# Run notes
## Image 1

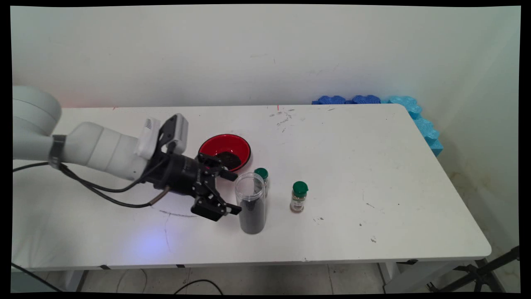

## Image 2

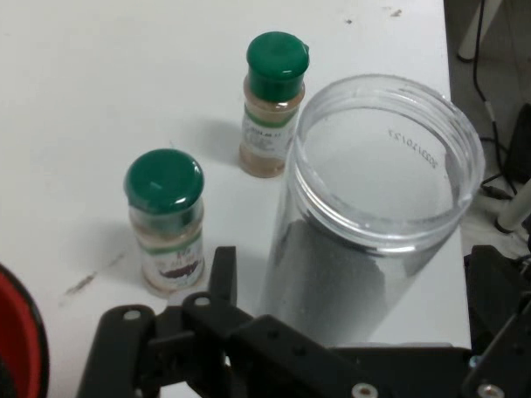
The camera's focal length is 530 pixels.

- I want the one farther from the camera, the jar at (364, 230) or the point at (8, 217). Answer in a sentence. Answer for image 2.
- The point at (8, 217) is further.
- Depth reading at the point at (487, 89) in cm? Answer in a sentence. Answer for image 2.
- The camera is 120.4 cm from the point at (487, 89).
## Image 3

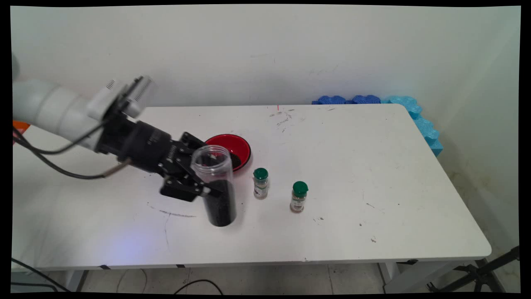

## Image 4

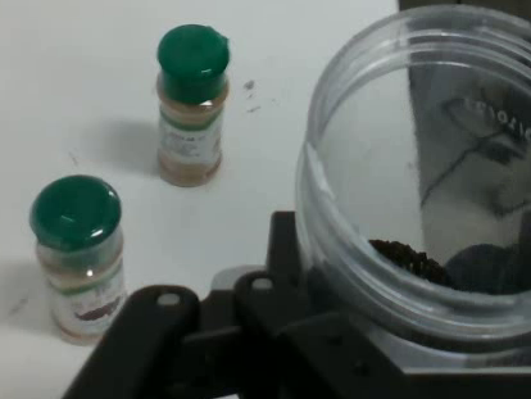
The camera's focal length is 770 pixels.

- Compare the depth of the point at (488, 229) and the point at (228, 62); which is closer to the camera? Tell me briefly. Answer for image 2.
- the point at (228, 62)
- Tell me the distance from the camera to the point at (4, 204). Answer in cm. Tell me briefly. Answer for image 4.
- Estimated at 44.2 cm.
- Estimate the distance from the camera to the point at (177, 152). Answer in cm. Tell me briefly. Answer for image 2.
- Depth: 25.8 cm.
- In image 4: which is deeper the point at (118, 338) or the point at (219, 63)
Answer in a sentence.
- The point at (219, 63) is more distant.
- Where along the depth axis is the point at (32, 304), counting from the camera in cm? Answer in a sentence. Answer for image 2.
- The camera is 25.7 cm from the point at (32, 304).
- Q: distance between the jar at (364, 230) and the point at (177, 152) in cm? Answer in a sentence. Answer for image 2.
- They're about 12.5 cm apart.
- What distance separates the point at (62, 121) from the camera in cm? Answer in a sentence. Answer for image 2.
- The point at (62, 121) sits about 38.8 cm away.
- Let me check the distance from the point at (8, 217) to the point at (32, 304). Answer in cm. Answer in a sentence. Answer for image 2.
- My estimate is 10.9 cm.
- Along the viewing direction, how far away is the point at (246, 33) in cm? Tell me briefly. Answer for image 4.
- 52.5 cm or so.
